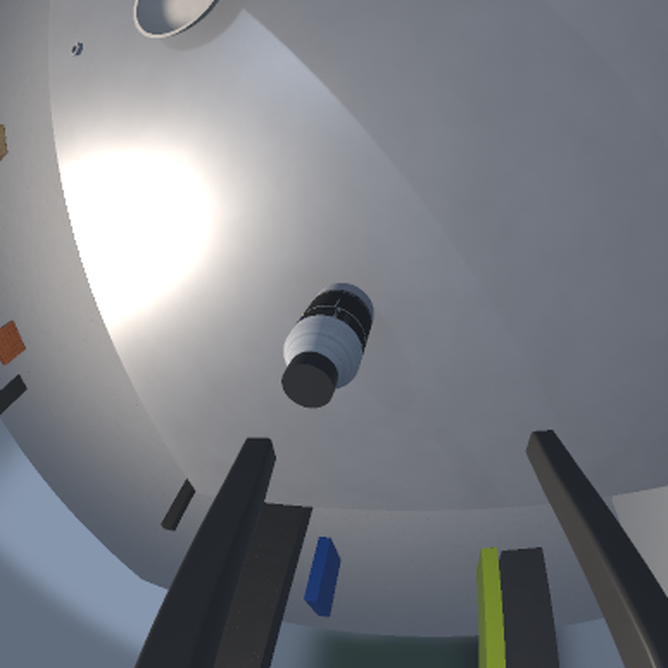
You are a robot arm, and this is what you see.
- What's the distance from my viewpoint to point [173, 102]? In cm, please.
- Point [173, 102] sits about 22.4 centimetres away.
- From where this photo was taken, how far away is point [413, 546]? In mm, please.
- Its depth is about 1907 millimetres.
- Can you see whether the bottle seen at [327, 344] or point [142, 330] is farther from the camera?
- Point [142, 330], I'd say.
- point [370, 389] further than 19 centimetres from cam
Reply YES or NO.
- YES
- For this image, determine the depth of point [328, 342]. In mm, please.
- 201 millimetres.
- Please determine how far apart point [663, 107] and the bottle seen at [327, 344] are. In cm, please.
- I'd say 29.8 centimetres.
